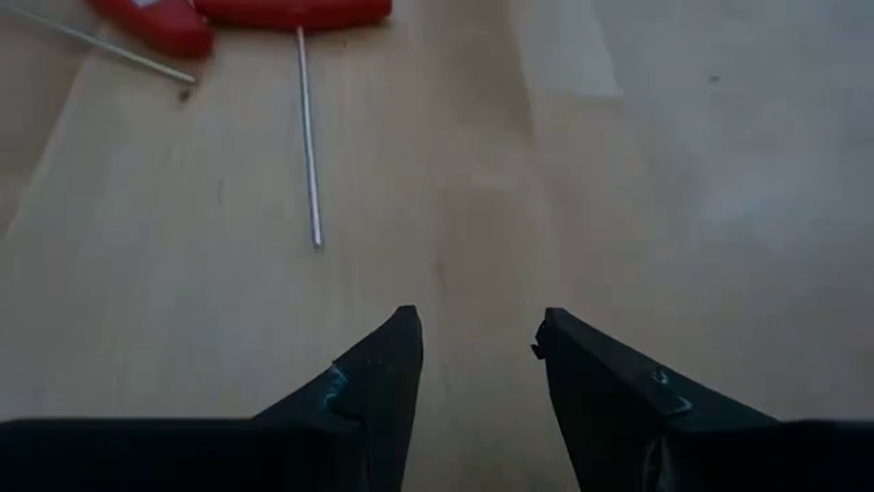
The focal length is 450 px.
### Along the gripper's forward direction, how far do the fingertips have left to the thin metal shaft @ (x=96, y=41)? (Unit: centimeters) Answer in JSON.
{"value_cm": 9.2}

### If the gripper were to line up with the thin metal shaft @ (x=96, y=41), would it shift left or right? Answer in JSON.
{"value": "left"}

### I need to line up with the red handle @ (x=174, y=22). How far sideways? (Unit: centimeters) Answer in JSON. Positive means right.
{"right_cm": -11.1}

